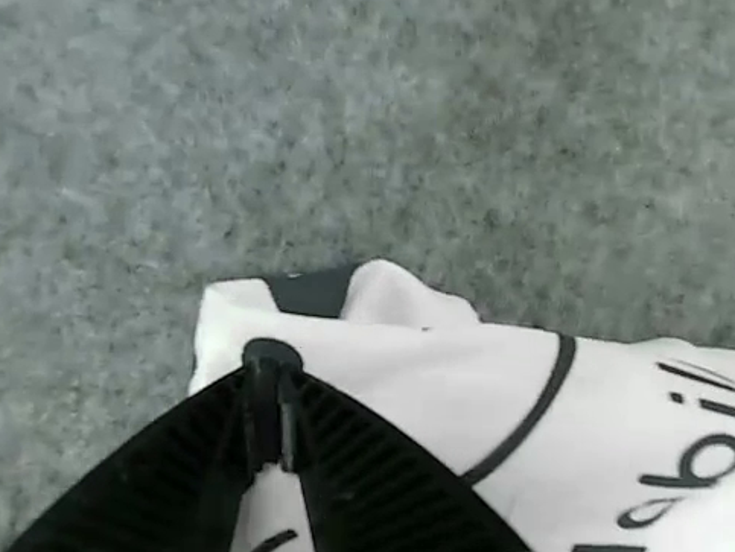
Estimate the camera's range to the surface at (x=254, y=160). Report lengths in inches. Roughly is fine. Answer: 6 inches
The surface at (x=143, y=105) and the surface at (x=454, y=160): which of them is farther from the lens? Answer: The surface at (x=454, y=160)
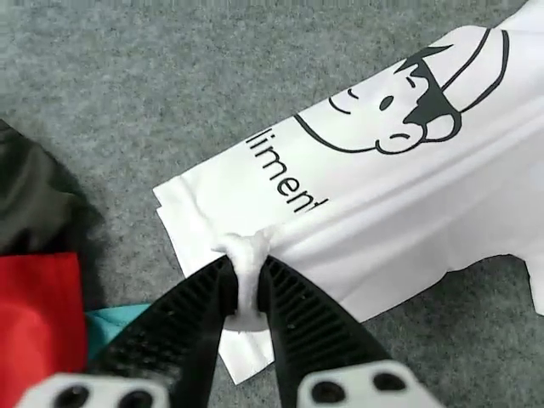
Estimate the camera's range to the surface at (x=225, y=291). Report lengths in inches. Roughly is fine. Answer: 5 inches
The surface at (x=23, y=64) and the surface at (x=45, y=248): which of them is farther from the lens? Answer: The surface at (x=23, y=64)
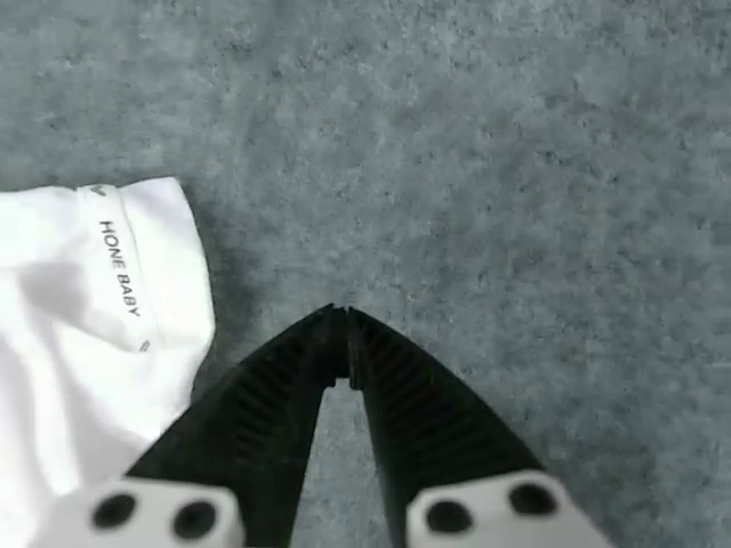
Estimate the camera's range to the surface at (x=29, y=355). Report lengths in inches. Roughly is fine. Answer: 6 inches
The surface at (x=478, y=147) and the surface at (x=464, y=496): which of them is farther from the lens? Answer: The surface at (x=478, y=147)
